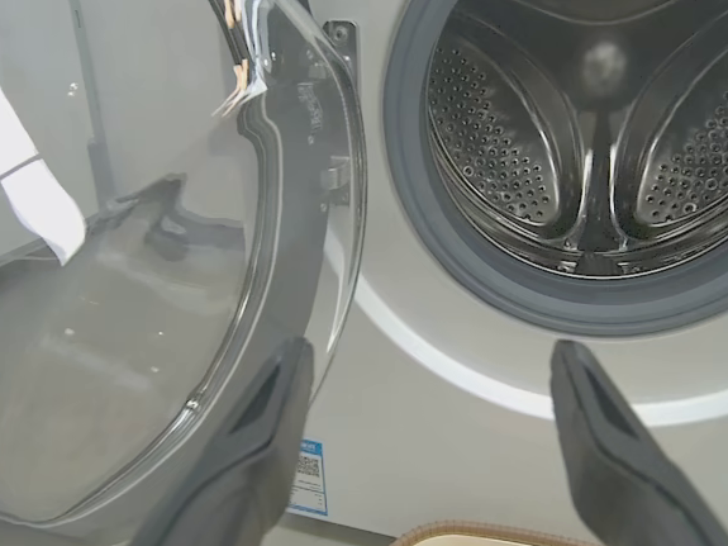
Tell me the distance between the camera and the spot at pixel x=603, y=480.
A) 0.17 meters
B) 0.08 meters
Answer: B
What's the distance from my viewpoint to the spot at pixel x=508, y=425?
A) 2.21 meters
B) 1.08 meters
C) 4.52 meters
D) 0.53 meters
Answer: D
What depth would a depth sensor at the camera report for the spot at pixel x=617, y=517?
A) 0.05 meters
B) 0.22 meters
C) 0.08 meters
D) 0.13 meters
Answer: C
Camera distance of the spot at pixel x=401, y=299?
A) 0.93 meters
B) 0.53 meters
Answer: B
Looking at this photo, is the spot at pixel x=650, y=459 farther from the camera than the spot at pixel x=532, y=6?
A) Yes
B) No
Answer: B
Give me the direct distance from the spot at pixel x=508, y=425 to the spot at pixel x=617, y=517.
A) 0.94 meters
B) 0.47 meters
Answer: B
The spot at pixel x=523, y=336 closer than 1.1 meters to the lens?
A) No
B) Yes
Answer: B
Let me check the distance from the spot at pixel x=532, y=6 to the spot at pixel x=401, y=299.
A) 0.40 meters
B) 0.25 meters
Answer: A
